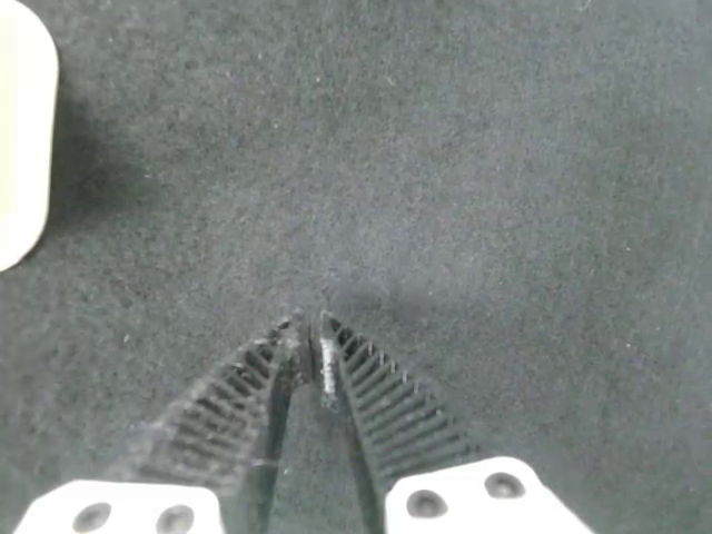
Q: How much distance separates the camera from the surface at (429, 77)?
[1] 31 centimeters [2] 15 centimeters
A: [2]
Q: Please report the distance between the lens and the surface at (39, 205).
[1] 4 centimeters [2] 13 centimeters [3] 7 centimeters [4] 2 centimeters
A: [2]
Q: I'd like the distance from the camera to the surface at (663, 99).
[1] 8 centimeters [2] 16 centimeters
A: [2]
